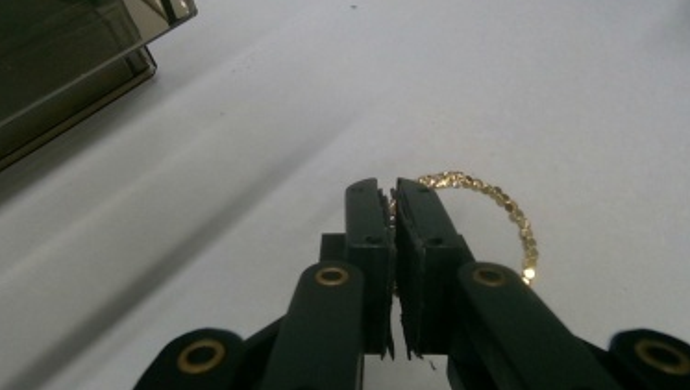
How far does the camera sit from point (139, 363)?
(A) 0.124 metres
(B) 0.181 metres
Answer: (A) 0.124 metres
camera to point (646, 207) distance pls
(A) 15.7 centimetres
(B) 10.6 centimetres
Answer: (A) 15.7 centimetres
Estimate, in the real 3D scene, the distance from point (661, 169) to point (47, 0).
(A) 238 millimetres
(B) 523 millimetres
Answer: (A) 238 millimetres
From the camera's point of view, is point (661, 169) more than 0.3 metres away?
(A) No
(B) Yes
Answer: (A) No
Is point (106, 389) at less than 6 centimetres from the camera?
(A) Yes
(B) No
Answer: (B) No
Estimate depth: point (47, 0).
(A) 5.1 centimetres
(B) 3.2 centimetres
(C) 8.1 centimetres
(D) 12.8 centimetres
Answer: (D) 12.8 centimetres
